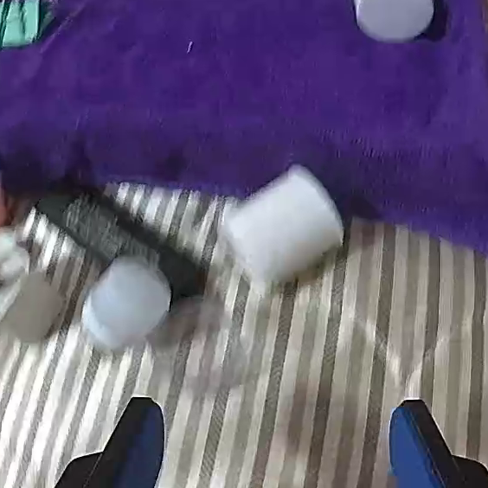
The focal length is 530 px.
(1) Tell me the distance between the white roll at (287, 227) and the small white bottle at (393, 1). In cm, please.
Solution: roughly 12.9 cm
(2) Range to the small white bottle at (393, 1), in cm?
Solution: 21.1 cm from the camera.
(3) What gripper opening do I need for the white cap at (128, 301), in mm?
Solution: I'd say 30 mm.
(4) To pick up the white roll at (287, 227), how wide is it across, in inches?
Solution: I'd put it at 1.3 in.
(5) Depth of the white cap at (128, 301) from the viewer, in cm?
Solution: 15.7 cm, roughly.
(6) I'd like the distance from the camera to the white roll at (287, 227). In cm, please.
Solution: It's roughly 16.0 cm from the lens.
